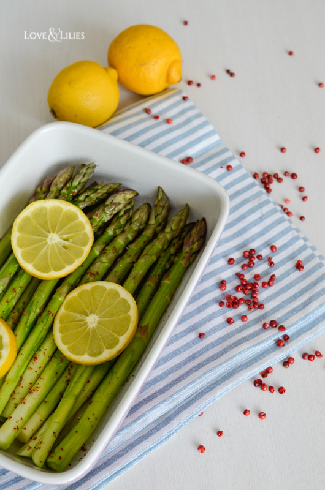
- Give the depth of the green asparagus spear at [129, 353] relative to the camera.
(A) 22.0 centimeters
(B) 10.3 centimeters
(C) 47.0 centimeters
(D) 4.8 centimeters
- C
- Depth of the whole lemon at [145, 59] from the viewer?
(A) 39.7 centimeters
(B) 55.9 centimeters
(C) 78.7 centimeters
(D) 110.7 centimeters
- B
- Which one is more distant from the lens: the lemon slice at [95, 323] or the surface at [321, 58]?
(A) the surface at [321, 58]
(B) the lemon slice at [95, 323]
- A
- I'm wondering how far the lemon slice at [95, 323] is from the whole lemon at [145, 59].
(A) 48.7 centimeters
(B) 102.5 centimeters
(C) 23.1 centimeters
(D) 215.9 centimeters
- C
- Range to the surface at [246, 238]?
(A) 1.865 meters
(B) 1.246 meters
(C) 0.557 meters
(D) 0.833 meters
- C
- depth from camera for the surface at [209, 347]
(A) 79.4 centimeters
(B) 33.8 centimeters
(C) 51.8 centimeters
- C
